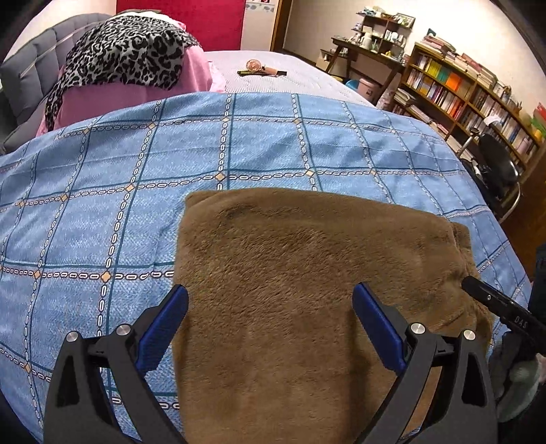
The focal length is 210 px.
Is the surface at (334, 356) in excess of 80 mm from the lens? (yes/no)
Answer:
Yes.
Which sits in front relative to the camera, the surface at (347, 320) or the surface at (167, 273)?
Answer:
The surface at (347, 320).
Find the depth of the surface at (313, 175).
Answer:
303 mm.
